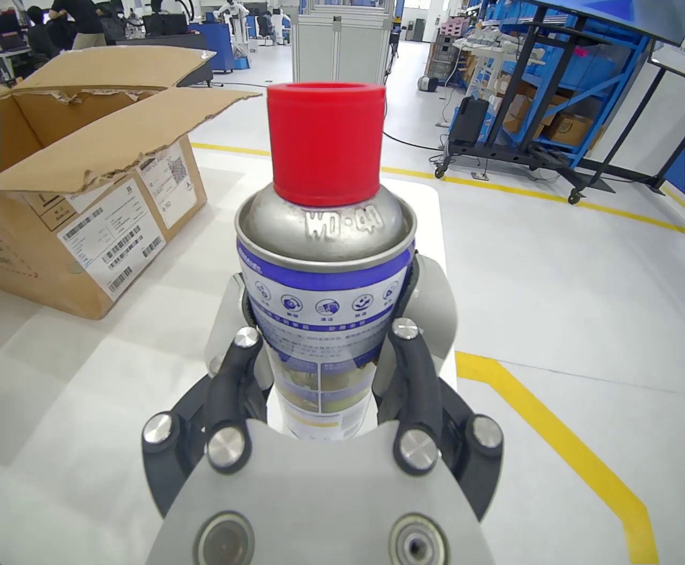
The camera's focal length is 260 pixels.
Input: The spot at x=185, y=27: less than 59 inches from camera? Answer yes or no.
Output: No.
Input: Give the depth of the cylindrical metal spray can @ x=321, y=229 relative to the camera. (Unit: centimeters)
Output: Maybe 7.0 centimeters.
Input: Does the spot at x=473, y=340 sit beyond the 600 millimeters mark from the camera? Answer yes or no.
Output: Yes.
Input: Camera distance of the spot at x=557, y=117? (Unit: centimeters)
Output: About 187.6 centimeters from the camera.
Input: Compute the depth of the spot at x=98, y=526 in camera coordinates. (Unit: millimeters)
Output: 152 millimeters.
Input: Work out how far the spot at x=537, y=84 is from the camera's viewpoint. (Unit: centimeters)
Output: Looks like 171.4 centimeters.
